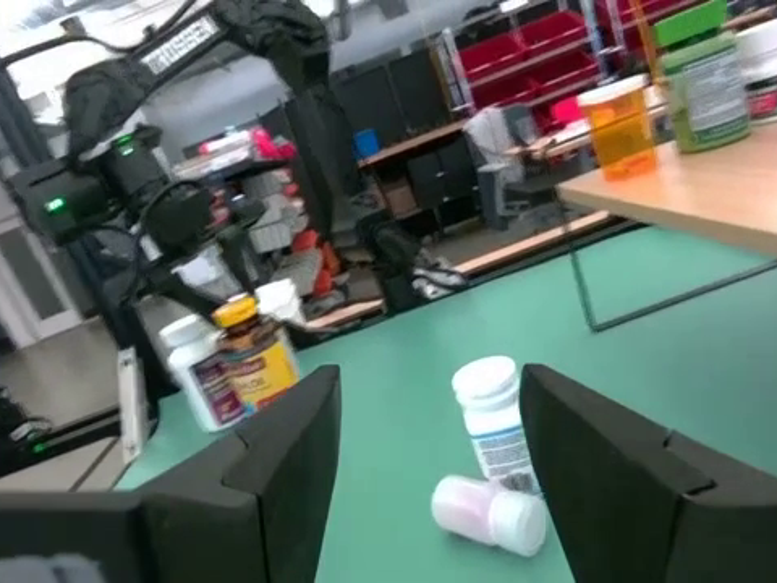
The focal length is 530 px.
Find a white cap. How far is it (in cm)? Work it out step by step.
Location: (518, 517)
Edges: (490, 516), (546, 530)
Size in pixels = √((546 − 490)² + (530 − 516)²) = 58 px
Real size ≈ 3.3 cm
Depth = focal length × real size / size in pixels = 530 × 3.3 / 58 = 30.2 cm
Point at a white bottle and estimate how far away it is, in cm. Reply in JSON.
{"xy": [195, 358], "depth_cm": 56.1}
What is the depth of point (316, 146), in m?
0.661
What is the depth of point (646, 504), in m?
0.064
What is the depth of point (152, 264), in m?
0.523
